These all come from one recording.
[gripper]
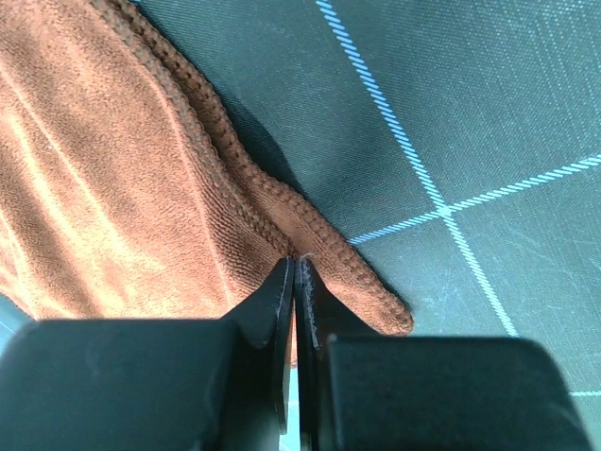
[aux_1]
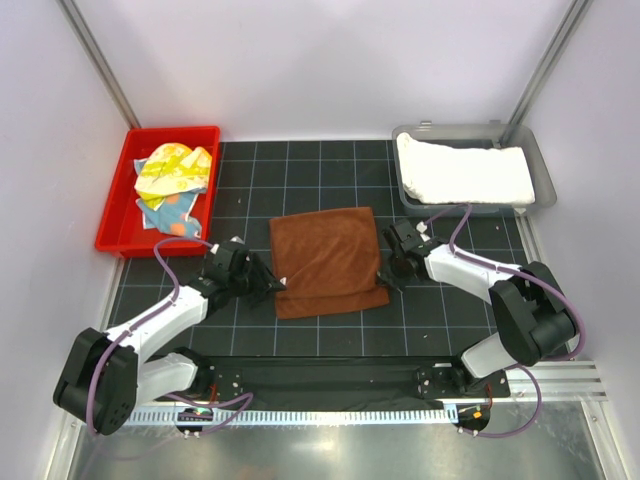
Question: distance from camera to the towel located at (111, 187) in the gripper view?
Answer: 15.6 centimeters

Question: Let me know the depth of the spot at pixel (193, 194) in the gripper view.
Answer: 14.7 centimeters

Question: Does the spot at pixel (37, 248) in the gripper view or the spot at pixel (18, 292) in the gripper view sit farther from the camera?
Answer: The spot at pixel (18, 292) in the gripper view

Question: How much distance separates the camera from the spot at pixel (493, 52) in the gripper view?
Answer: 9.2 centimeters

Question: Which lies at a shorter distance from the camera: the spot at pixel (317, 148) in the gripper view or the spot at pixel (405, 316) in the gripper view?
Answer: The spot at pixel (317, 148) in the gripper view

